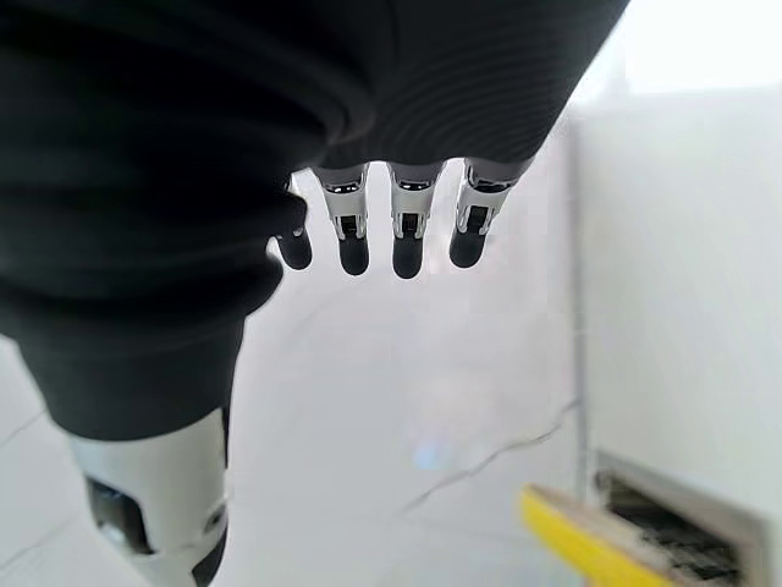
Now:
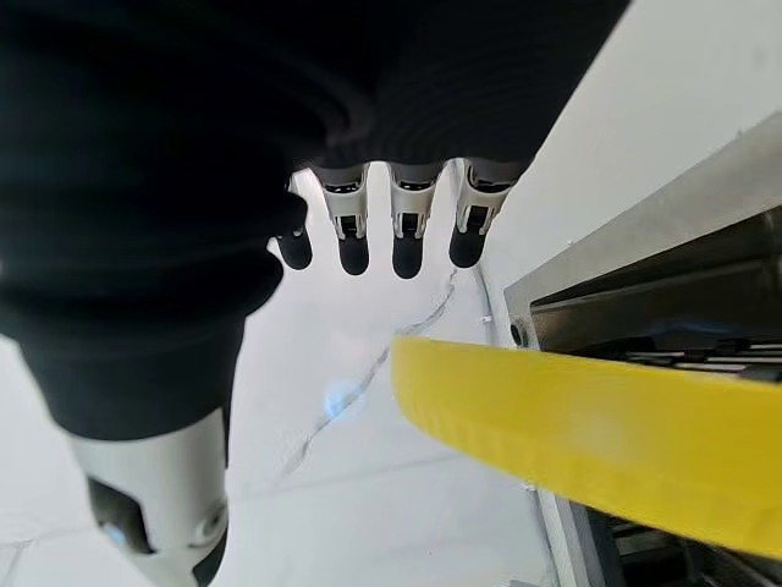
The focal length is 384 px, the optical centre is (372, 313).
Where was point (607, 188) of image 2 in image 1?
[629, 395]
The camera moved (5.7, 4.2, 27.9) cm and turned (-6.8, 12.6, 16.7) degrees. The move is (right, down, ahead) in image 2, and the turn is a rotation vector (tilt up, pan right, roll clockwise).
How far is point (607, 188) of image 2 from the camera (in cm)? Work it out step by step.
In image 1: (629, 395)
Lens distortion: small
With the camera's turn undone = (629, 395) rotated by (6.8, -12.6, -16.7) degrees = (525, 286)
Shift in y = 286 − 188 = 98 px
Pixels from centre = 286 − 313 = -27 px
Depth = (focal length × move down − pixels from centre × move ahead) / shift = (384 × 4.2 − (-27) × 27.9) / 98 = (1612.8 − (-753.3)) / 98 = 2366.1 / 98 = 24.1 cm
